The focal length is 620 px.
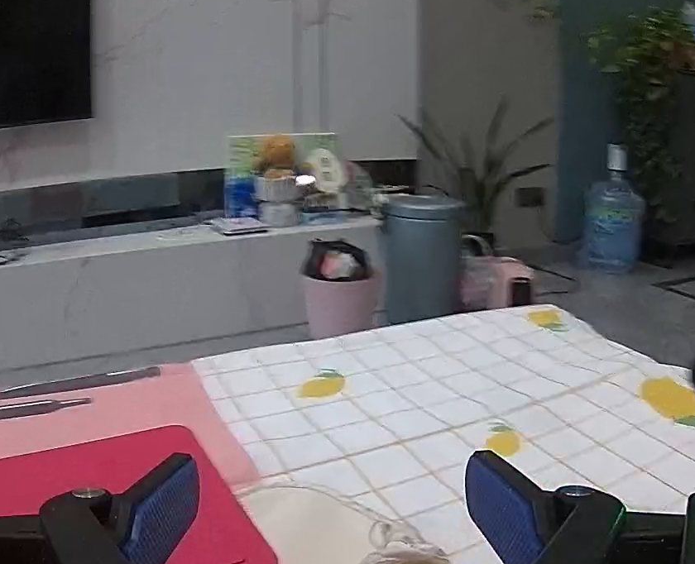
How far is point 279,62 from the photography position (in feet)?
6.438

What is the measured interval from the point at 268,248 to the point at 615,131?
1887 mm

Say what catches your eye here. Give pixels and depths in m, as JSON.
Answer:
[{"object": "cream pouch", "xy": [330, 527], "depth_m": 0.372}, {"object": "red box", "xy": [238, 548], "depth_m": 0.193}]

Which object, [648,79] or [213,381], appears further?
[648,79]

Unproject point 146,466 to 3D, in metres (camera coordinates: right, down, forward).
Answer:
(-0.085, 0.078, 0.244)

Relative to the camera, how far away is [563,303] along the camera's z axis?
216.9 centimetres

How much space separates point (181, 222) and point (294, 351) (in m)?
1.395

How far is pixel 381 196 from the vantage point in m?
2.081

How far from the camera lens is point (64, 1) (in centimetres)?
151.8

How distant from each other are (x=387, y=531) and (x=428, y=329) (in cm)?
39.0

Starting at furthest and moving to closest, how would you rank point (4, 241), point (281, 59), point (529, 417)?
point (281, 59), point (4, 241), point (529, 417)

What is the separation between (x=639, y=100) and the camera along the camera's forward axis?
101.18 inches

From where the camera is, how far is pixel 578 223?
109.04 inches

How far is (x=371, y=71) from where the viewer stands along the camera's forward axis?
2127 millimetres

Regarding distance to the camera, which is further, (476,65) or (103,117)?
(476,65)

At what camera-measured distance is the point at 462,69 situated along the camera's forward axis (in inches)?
90.41

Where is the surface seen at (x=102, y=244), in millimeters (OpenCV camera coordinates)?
(-720, -117, 1722)

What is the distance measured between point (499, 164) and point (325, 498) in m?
1.985
